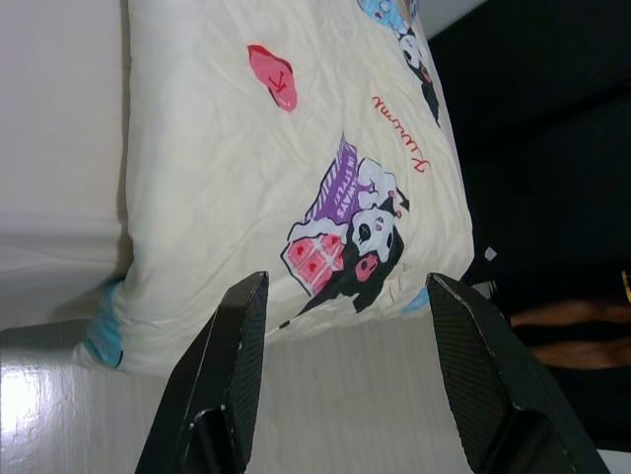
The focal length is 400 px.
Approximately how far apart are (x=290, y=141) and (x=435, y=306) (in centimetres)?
30.8

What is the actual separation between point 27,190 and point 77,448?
0.588 meters

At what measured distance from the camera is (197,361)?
0.077 metres

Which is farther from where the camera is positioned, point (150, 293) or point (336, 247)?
point (336, 247)

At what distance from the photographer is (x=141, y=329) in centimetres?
30.4

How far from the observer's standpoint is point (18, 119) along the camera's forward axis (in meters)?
0.254

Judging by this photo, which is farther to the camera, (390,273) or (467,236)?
(467,236)

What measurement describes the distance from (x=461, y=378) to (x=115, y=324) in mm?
292

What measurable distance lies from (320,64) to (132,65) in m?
0.245

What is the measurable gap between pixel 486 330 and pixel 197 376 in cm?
5.9

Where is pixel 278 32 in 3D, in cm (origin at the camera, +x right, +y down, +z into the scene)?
(-3.8, -21.9, 43.8)

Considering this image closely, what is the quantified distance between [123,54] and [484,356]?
1.134ft

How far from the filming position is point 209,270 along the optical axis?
309 mm

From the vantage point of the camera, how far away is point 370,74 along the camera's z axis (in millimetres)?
605

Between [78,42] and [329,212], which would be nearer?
[78,42]

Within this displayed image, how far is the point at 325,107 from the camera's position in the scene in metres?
0.454

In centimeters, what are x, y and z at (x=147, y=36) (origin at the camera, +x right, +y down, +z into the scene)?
(-13.2, -15.4, 31.4)

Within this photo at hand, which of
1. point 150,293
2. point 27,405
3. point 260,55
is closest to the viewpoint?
point 150,293

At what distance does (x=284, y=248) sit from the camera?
36.3 centimetres

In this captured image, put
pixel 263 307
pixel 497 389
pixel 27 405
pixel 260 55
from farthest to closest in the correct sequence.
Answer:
pixel 27 405 > pixel 260 55 > pixel 263 307 > pixel 497 389

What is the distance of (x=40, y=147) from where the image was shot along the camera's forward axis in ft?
0.848

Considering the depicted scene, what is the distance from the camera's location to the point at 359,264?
1.491ft

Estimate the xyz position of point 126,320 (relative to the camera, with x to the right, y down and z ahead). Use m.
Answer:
(-0.142, 0.069, 0.301)
